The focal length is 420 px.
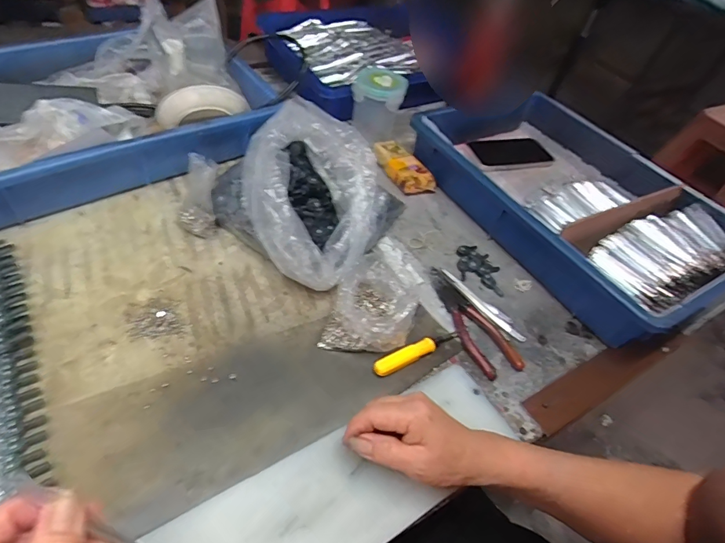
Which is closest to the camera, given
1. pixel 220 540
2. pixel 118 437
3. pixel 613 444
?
pixel 220 540

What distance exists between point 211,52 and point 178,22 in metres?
0.057

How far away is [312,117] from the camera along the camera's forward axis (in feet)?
1.715

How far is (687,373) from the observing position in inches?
46.05

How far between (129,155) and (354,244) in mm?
296

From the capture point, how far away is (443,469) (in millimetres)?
320

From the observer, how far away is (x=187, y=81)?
0.553 m

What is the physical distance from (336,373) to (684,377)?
1154 mm

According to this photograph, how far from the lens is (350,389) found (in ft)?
1.372

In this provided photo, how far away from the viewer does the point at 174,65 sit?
54.2cm

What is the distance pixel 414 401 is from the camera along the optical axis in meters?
0.337

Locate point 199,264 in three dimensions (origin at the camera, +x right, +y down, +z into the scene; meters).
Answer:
(-0.193, -0.009, 0.482)

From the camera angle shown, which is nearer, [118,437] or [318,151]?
[118,437]

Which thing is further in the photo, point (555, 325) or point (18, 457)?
point (555, 325)

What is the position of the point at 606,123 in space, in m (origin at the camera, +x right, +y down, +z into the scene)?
(1.288, -0.790, 2.324)

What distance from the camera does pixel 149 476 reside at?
0.334 m

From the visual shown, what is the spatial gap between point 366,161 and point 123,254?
306 mm

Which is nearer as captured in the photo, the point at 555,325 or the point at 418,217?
the point at 555,325

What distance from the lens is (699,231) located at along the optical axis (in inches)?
21.80

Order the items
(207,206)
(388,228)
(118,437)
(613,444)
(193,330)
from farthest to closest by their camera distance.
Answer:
(613,444) → (388,228) → (207,206) → (193,330) → (118,437)

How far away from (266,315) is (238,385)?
8.5cm

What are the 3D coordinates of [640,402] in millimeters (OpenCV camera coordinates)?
(685, 324, 1091)

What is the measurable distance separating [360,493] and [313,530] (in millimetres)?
46
